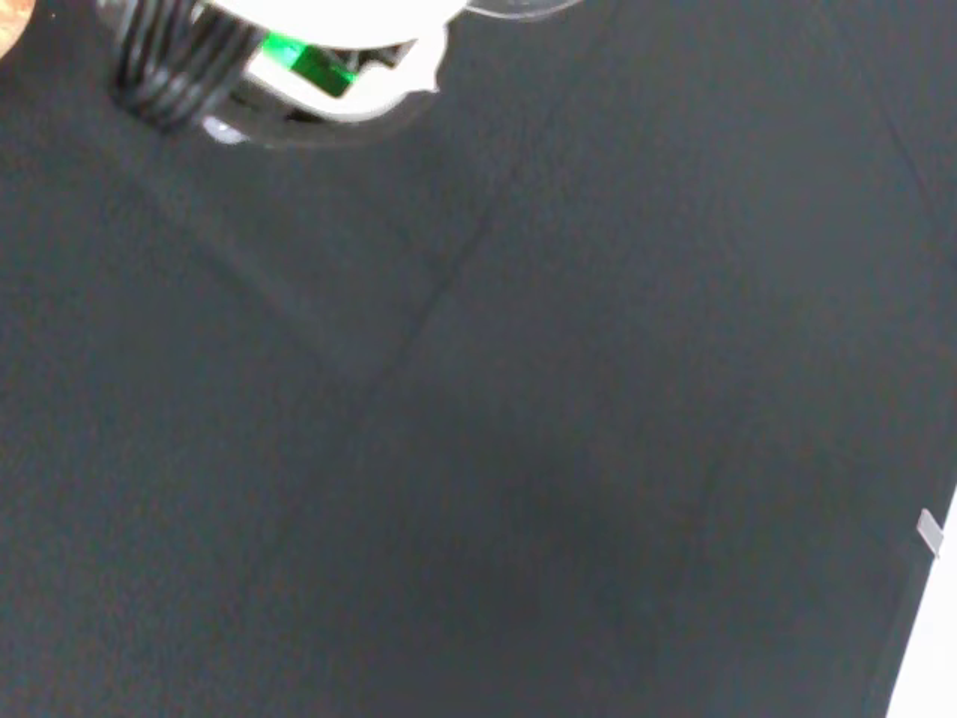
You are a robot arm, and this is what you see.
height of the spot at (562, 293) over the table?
roughly 0 mm
